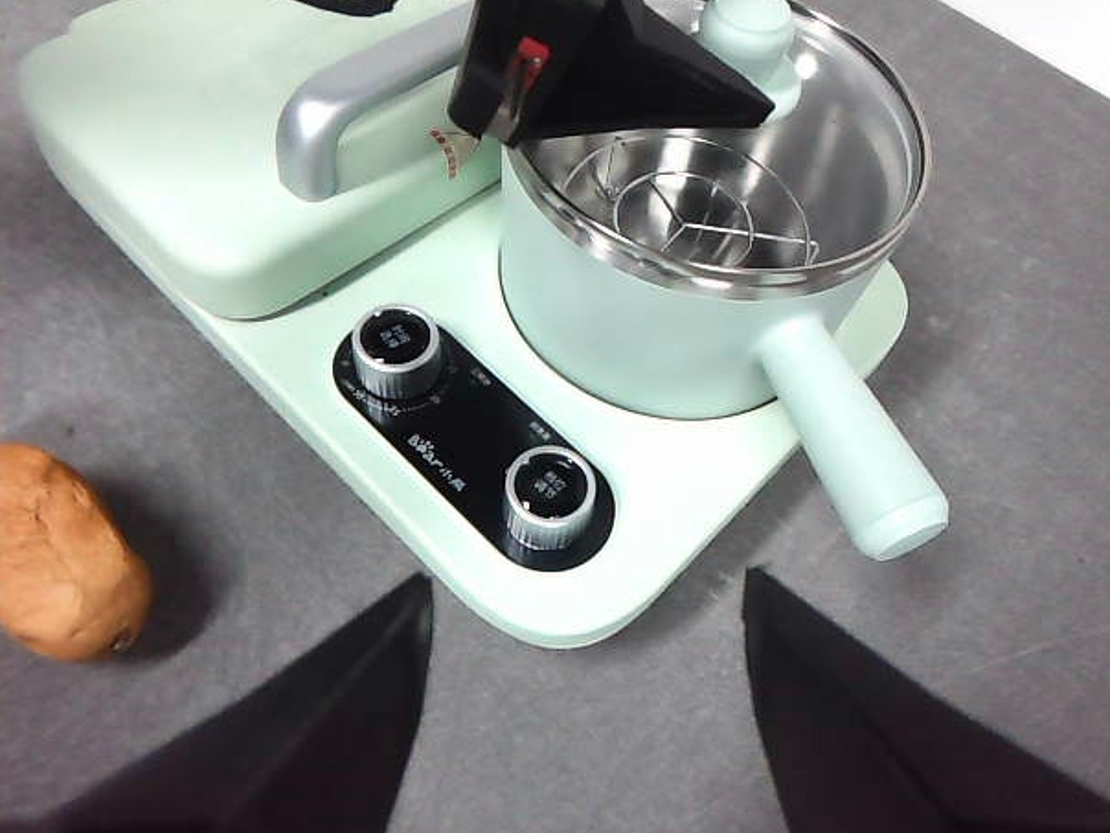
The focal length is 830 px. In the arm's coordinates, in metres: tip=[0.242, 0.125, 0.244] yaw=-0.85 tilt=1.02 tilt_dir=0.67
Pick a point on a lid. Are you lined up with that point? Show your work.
Lid: at (849, 120)
Where the gripper would land if lowered straight down: below the picture
Error right in the picture ≈ 0.105 m
Error up in the picture ≈ 0.229 m
Picture right, in the arm's axes = (cos(yaw), sin(yaw)) = (cos(-0.85), sin(-0.85)) = (0.660, -0.751)
Picture up, in the arm's axes = (-sin(yaw), cos(yaw)) = (0.751, 0.660)
Move = error right * picture right + error up * picture up = 0.105 * (0.660, -0.751) + 0.229 * (0.751, 0.660) = (0.241, 0.072) m
Goal = tip + move = (0.242, 0.125) + (0.241, 0.072) = (0.483, 0.197) m
Distance to move = sqrt(0.241^2 + 0.072^2) = 0.252 m
Lined up (within 0.02 m)? 0.252 >= 0.02, so no
